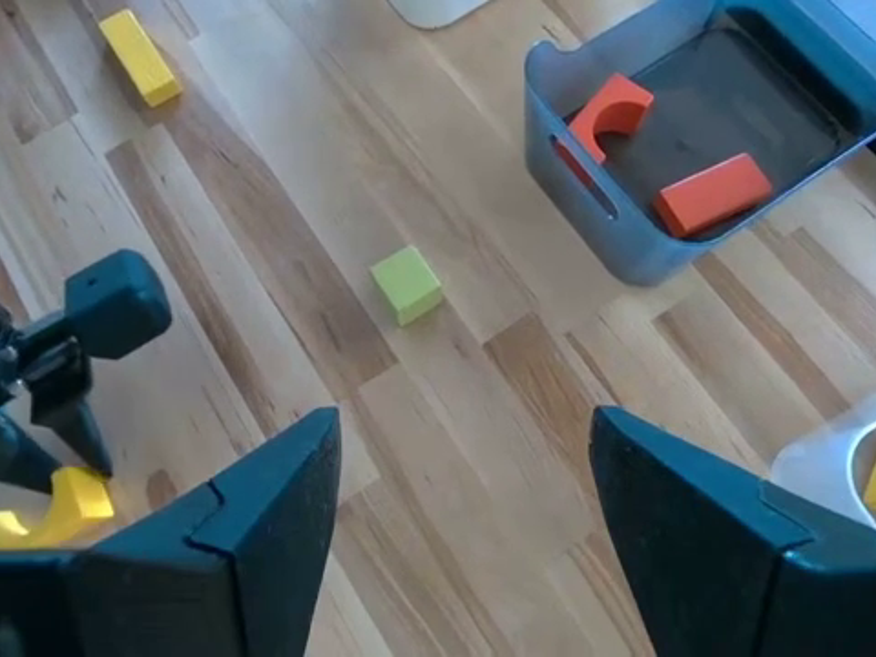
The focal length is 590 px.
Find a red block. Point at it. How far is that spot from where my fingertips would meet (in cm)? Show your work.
Where the fingertips would meet: pixel (473, 430), depth ≈ 10.9 cm
Red block: pixel (723, 190), depth ≈ 34.5 cm
Ahead = object depth - fingertip depth = 34.5 - 10.9 = 23.6 cm
Right of the fingertips ≈ 17.0 cm
Down from the fingertips ≈ -10.0 cm
Distance = √(ahead² + right² + down²) = √(23.6² + 17.0² + (-10.0)²) = 30.8 cm
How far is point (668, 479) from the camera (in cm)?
7.8
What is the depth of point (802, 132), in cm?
37.1
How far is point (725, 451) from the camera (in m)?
0.330
